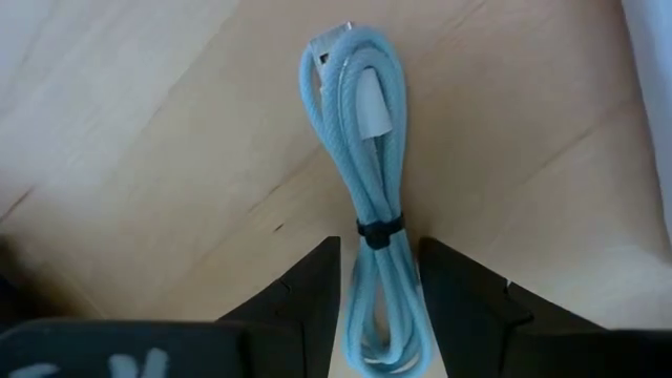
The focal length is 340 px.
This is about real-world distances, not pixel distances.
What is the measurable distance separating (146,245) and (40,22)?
85 mm

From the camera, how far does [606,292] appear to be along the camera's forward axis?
101 mm

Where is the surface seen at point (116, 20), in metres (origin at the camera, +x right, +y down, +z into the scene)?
(-0.073, -0.056, 0.110)

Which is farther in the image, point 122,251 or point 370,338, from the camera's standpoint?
point 122,251

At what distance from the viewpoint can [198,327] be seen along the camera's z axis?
3.6 cm

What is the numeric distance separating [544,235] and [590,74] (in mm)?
46

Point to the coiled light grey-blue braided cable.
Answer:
(370, 200)

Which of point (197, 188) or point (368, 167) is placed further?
point (197, 188)

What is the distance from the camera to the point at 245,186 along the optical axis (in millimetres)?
117

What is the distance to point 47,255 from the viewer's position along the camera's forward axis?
14.5 cm

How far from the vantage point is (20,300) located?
146 mm

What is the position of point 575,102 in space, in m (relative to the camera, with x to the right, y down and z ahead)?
(0.063, -0.024, 0.089)

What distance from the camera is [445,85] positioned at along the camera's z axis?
0.095 meters

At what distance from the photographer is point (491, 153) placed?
0.319 ft

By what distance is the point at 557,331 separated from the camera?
1.82 inches

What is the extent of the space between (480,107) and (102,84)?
0.409 ft

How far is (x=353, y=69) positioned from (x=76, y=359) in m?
0.077

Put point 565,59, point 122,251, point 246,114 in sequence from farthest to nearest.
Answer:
point 122,251
point 246,114
point 565,59
